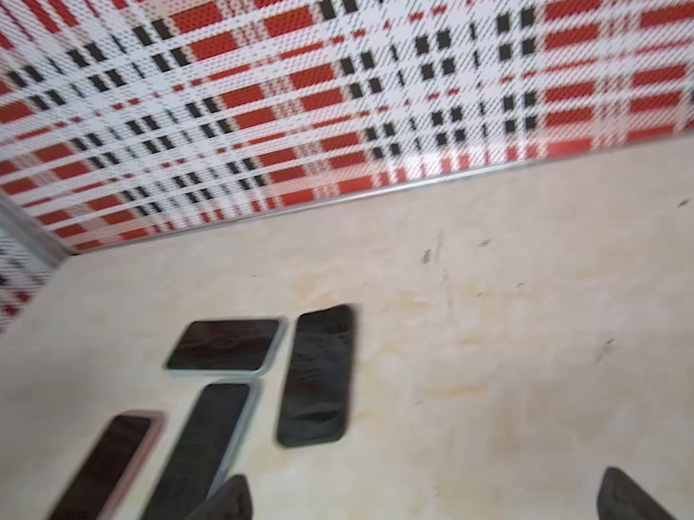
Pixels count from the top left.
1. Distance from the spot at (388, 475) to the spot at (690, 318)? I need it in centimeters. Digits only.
30.3
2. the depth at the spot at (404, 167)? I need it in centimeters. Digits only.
65.7
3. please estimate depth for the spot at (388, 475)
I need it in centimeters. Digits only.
32.1
